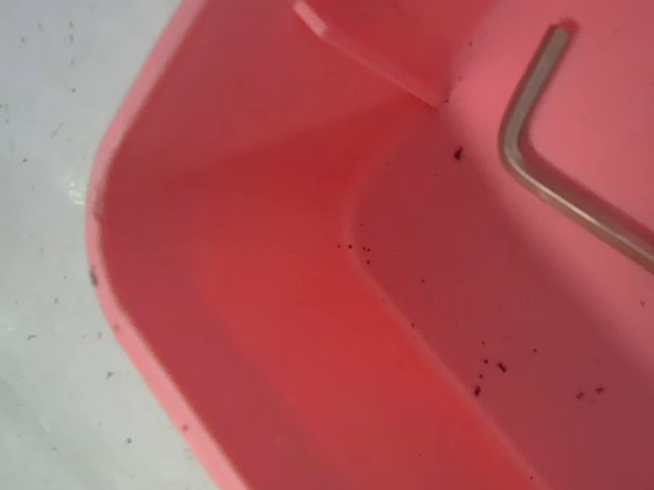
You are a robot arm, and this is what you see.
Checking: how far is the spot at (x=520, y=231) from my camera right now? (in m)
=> 0.126 metres.
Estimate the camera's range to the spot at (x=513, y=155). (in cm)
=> 12.5 centimetres.
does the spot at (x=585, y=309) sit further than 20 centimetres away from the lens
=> No.
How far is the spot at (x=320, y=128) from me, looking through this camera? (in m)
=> 0.129 metres.
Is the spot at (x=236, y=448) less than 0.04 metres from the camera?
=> No.
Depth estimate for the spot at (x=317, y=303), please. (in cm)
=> 13.3 centimetres.
